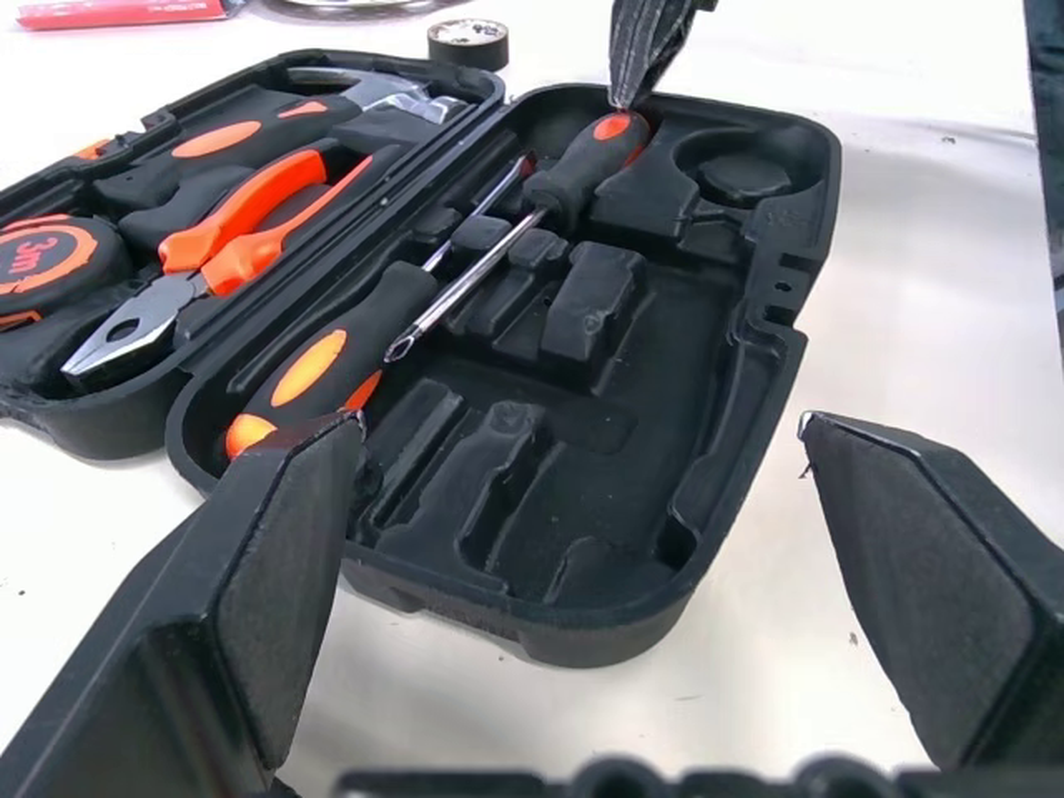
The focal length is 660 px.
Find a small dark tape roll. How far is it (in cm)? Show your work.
Position in the image: (467, 39)
Opposite edges: (428, 45), (507, 45)
Span in the image = 507 - 428 = 79 px
Actual span ≈ 4.9 cm
Depth = focal length * actual span / span in the image = 660 * 4.9 / 79 = 40.9 cm
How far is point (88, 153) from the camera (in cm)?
28.7
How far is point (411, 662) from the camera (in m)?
0.153
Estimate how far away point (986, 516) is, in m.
0.068
